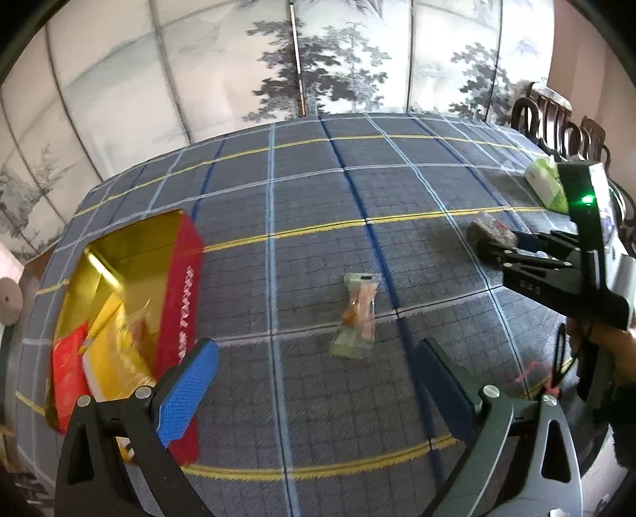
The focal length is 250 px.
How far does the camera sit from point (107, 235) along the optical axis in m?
0.216

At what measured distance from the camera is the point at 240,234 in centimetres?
25.8

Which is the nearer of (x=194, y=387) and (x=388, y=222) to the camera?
(x=194, y=387)

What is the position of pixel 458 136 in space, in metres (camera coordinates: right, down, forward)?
(0.299, -0.282, 0.396)

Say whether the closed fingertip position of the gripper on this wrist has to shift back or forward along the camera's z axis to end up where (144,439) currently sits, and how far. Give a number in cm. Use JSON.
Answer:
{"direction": "back", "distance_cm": 8.9}

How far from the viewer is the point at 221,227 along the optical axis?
0.878 feet

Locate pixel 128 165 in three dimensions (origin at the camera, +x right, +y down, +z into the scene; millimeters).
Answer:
(-846, -470, 782)

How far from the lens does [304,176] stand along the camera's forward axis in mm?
314

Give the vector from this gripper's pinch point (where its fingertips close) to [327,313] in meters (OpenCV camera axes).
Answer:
(0.009, 0.000, 0.066)

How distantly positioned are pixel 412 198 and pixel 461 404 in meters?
0.260

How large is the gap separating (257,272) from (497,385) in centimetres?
23.7

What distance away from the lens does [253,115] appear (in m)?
0.801

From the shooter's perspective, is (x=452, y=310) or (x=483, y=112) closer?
(x=452, y=310)

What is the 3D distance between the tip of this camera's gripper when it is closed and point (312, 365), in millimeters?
55

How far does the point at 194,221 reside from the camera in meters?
0.281

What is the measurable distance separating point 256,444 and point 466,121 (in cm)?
74.8

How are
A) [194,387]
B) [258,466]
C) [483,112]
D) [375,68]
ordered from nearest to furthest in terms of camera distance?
[194,387] < [258,466] < [375,68] < [483,112]

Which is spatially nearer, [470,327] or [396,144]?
[470,327]

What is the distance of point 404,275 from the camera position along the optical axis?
211mm

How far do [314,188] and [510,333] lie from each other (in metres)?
0.273

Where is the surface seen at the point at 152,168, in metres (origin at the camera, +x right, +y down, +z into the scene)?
(-0.354, -0.219, 0.408)

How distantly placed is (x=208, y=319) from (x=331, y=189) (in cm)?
20.6

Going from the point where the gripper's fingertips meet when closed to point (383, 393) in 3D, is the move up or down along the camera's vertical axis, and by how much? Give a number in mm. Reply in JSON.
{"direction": "down", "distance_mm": 53}

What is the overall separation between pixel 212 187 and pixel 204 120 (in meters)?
0.725

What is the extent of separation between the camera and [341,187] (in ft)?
0.960

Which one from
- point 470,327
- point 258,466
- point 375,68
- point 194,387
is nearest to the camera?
point 194,387

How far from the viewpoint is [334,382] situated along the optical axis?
0.163 metres
